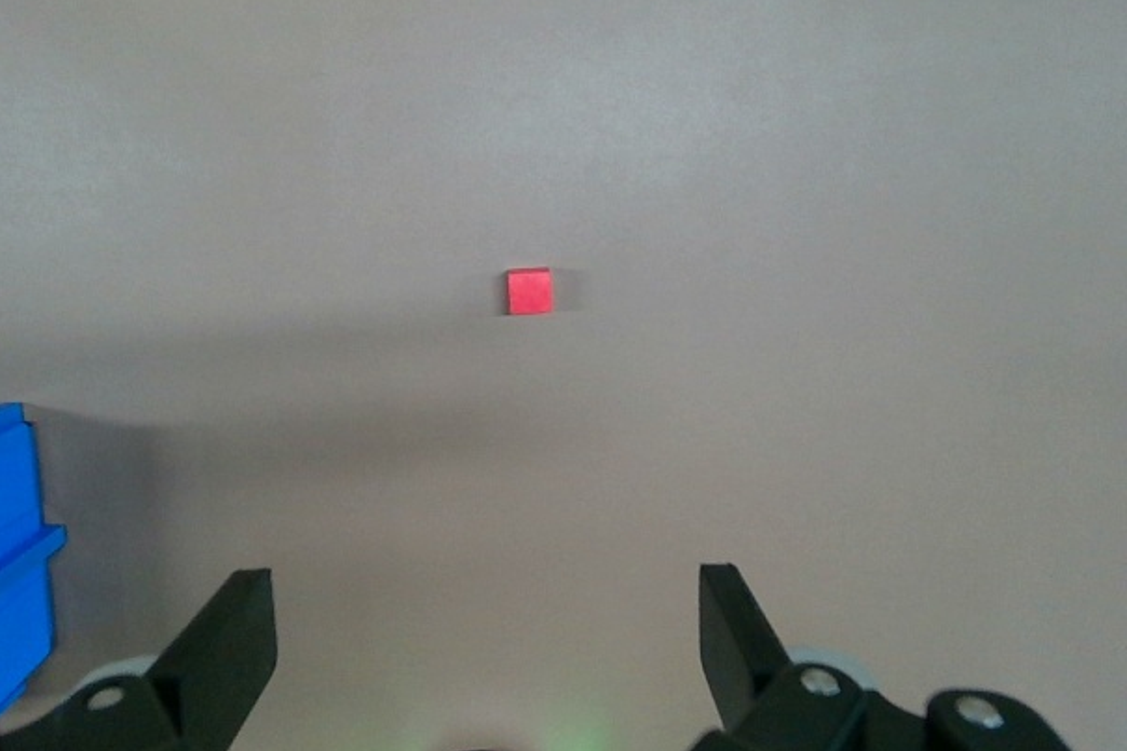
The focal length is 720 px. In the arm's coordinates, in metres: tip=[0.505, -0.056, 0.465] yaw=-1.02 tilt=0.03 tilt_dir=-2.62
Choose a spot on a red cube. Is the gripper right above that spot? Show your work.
Red cube: at (528, 284)
Where the gripper would land: (517, 308)
Gap right in the image ≈ 0.009 m
Gap up in the image ≈ 0.020 m
Image right, in the arm's axes = (cos(yaw), sin(yaw)) = (cos(-1.02), sin(-1.02)) = (0.523, -0.852)
Image up, in the arm's axes = (-sin(yaw), cos(yaw)) = (0.852, 0.523)
Move = gap right · image right + gap up · image up = 0.009 · (0.523, -0.852) + 0.020 · (0.852, 0.523) = (0.022, 0.003) m
Target = tip + move = (0.505, -0.056) + (0.022, 0.003) = (0.527, -0.053) m
Distance to move = √(0.022² + 0.003²) = 0.022 m
Lined up (within 0.02 m)? 0.022 ≥ 0.02, so no
